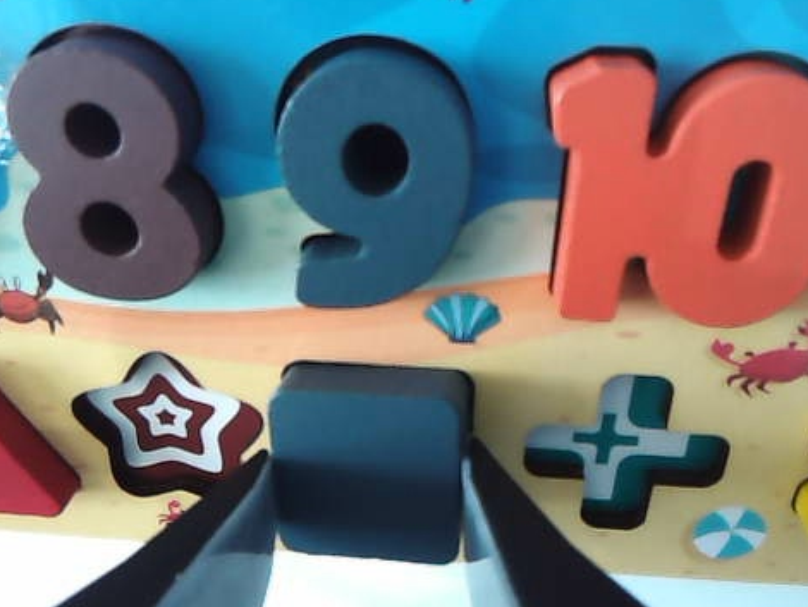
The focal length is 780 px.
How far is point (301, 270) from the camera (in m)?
0.119
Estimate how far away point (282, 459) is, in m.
0.120
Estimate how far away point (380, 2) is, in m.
0.106
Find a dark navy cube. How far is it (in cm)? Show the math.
Location: (370, 463)
Opposite edges: (359, 558), (374, 364)
Size in pixels = sqrt((374 - 359)^2 + (558 - 364)^2) = 195 px
Physical size: about 3.1 cm
Distance = focal length * physical size / size in pixels = 780 * 3.1 / 195 = 12.4 cm
